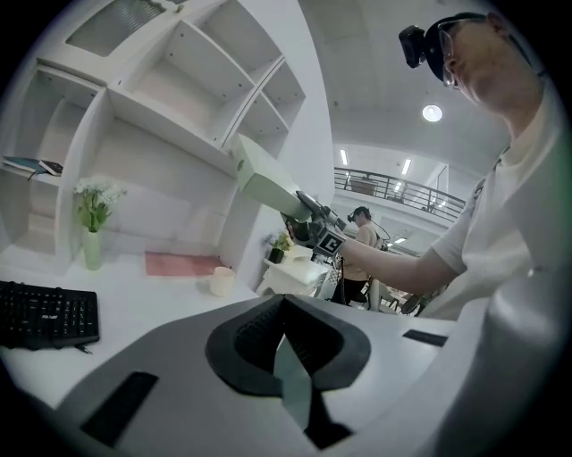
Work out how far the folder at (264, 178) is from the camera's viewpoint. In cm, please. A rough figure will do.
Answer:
27 cm
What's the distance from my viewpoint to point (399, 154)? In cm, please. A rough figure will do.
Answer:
321 cm
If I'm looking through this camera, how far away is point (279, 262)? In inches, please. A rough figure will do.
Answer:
47 in
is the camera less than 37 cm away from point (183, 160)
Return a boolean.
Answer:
false
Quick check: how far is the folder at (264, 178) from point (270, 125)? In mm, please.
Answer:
553 mm
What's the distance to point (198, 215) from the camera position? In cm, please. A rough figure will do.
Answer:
63 cm
